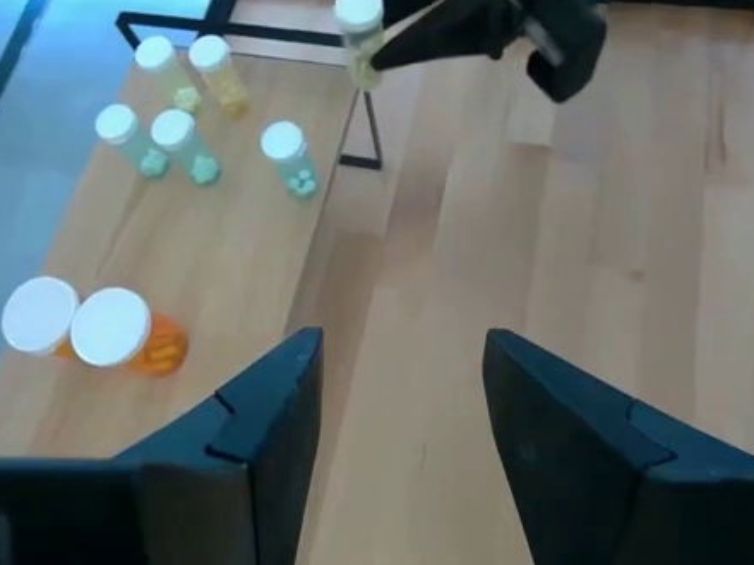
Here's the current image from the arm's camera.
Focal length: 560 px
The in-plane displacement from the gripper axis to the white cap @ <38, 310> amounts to 19.6 centimeters to the left and 8.1 centimeters down.
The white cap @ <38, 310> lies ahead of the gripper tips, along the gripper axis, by 19.8 centimeters.
